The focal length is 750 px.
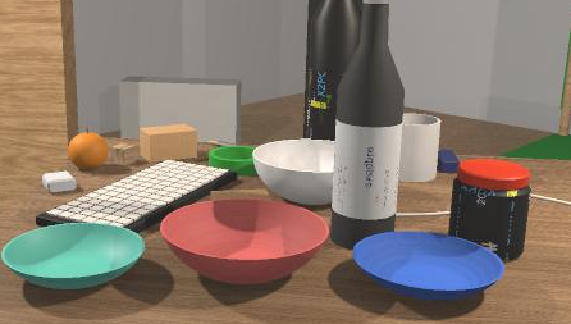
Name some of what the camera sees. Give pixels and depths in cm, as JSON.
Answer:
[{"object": "block", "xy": [122, 154], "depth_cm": 119.7}, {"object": "bowl", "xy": [297, 159], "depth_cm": 114.3}]

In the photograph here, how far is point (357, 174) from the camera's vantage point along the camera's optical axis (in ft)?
2.863

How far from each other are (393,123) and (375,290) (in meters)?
0.190

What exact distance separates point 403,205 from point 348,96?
0.260 meters

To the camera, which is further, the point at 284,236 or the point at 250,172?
the point at 250,172

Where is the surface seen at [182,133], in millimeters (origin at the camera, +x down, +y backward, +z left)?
(-47, -1234, 170)

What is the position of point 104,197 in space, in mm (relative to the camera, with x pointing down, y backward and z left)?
(49, -995, 244)

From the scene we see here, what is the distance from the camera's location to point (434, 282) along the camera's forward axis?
813mm

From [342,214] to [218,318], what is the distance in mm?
235

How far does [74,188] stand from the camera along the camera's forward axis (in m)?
1.069

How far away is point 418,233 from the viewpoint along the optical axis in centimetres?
88.0

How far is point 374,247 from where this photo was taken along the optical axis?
2.810 ft

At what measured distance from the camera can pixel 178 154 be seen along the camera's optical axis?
1.240 m

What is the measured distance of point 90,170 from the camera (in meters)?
1.167

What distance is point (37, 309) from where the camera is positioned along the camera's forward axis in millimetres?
721

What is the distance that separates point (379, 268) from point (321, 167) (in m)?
0.328
